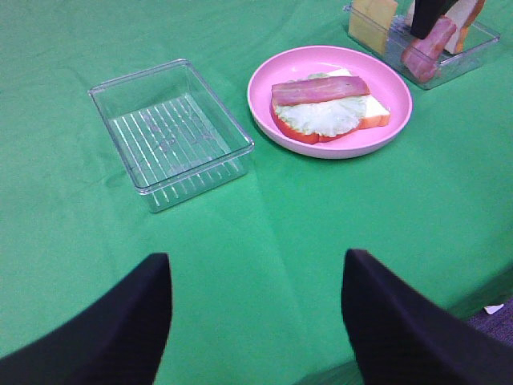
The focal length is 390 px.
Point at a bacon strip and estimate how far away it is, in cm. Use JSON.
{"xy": [317, 90], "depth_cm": 51.6}
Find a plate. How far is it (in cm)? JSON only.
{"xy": [292, 64], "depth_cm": 57.5}
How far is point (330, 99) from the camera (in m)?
0.508
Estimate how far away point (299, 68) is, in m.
0.576
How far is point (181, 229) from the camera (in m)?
0.416
